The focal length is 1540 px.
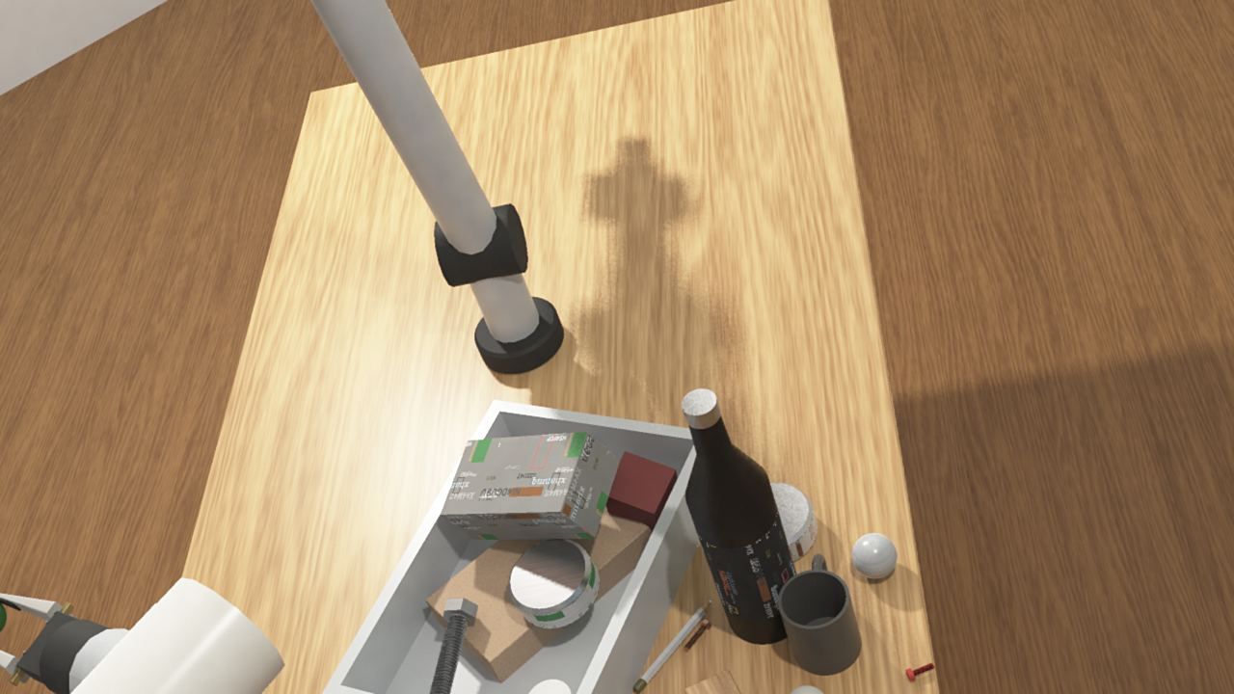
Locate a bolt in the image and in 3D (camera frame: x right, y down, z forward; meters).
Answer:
[919,671], at (0.272, 0.292, 1.387)

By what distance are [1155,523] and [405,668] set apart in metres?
1.301

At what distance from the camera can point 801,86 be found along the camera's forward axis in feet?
6.789

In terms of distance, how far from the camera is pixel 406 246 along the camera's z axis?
6.704 ft

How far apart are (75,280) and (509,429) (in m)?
2.185

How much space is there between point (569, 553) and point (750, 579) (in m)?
0.196

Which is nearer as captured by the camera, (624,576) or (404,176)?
(624,576)

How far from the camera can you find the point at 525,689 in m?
1.488

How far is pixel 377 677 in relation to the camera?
151.3 cm

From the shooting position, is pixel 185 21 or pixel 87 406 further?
pixel 185 21

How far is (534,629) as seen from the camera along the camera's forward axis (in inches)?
58.95

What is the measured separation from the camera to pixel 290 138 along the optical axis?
3738mm

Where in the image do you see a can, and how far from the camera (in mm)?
[553, 583], 1474 mm

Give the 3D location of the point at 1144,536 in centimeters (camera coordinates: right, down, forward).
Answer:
(79.7, 28.6, 232.7)

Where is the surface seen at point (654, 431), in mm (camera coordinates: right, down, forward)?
(38, 87, 1586)

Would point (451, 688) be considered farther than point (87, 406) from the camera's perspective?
No

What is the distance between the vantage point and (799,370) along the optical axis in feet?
5.574

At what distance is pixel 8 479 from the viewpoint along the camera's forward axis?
3103mm

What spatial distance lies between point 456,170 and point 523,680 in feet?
1.715
